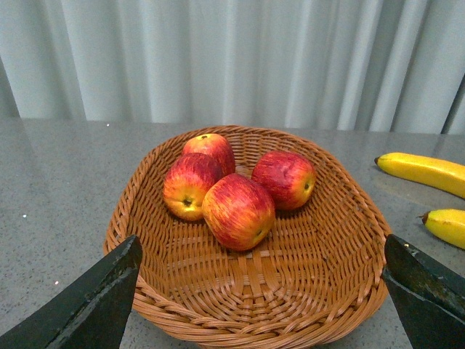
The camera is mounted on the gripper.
(1) In this wrist-cam shot, is the small banana at (439, 174) right of the fingers? True or false?
Solution: true
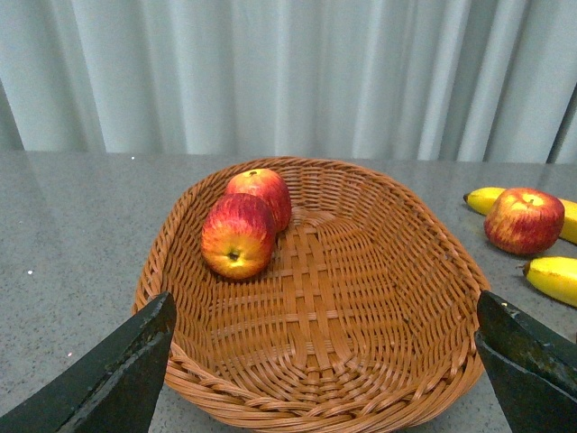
(2) In this wrist-cam shot, is the larger banana at (480, 198) right of the fingers? True or false?
Solution: true
